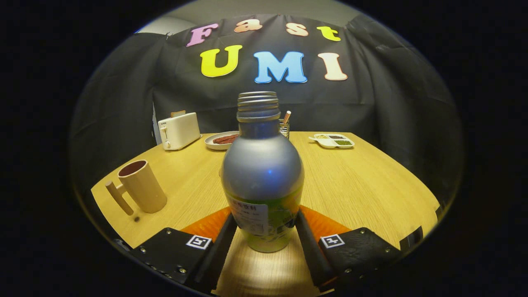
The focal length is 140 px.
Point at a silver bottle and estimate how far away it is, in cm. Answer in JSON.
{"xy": [262, 171], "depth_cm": 8.2}
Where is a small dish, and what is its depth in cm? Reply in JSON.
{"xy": [215, 147], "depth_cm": 49.8}
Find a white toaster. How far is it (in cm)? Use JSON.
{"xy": [178, 127], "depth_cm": 53.5}
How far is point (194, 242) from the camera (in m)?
0.063
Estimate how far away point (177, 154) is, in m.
0.501
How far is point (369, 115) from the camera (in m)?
0.653
